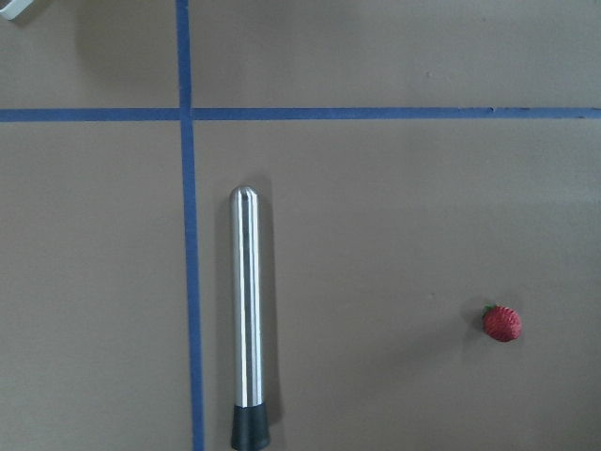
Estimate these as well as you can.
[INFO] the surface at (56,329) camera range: 34.1 centimeters
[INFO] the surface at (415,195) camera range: 38.1 centimeters
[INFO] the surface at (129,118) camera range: 34.3 centimeters
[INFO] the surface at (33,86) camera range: 33.2 centimeters
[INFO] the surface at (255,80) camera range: 35.7 centimeters
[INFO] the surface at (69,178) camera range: 33.9 centimeters
